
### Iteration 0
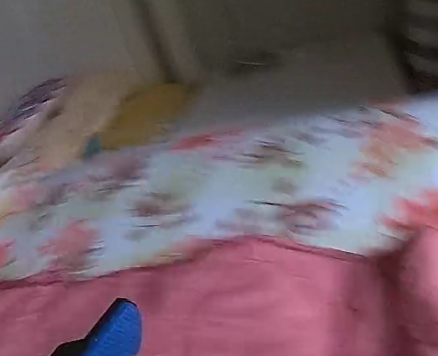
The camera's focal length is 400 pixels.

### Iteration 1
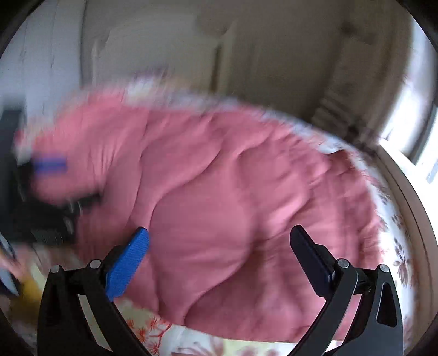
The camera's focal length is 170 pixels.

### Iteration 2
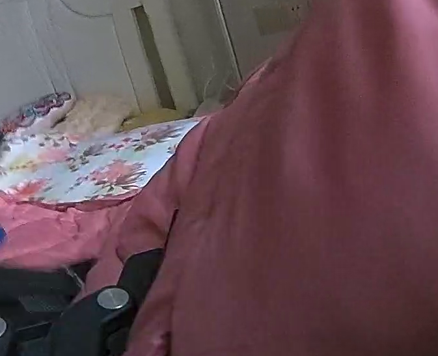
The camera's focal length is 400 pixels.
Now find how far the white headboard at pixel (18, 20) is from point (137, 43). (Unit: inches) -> 20.0 inches.
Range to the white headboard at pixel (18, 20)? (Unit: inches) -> 51.2 inches.
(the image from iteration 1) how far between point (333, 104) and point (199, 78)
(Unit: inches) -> 34.8 inches.
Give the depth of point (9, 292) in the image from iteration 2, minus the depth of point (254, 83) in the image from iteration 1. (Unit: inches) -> -31.2 inches.
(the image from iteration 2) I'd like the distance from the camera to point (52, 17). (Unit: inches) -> 50.2 inches.
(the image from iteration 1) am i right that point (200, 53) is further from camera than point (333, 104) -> Yes.
